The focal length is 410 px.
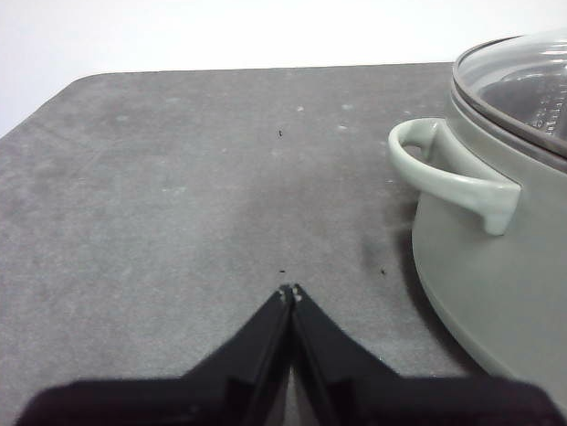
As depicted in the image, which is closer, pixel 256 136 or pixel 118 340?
pixel 118 340

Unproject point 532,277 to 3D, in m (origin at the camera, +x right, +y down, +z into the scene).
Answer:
(0.101, 0.026, 0.168)

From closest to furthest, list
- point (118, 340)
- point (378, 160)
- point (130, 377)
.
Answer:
1. point (130, 377)
2. point (118, 340)
3. point (378, 160)

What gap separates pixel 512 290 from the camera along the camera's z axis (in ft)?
0.584

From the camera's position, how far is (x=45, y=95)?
2.491ft

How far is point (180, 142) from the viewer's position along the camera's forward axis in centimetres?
49.8

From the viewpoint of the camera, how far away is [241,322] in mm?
270

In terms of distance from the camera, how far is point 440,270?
0.227 m

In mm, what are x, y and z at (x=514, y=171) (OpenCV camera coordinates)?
(93, -17, 167)

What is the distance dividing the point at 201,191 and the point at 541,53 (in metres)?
0.295

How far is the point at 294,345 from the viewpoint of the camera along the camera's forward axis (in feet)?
0.360

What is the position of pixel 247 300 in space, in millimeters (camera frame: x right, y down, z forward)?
(-25, 60, 286)

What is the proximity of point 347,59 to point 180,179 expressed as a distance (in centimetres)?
45.9

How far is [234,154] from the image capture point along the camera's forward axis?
467mm

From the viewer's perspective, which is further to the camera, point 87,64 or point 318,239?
point 87,64

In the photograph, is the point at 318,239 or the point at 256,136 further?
the point at 256,136

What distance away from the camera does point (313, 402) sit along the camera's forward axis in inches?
3.42

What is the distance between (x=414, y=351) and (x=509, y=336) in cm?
7.1

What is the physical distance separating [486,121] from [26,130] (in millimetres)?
552

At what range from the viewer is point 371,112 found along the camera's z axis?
55.7cm

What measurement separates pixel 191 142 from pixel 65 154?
0.459ft

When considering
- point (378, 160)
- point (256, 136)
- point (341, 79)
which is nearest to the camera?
point (378, 160)

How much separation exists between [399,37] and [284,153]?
0.408 m
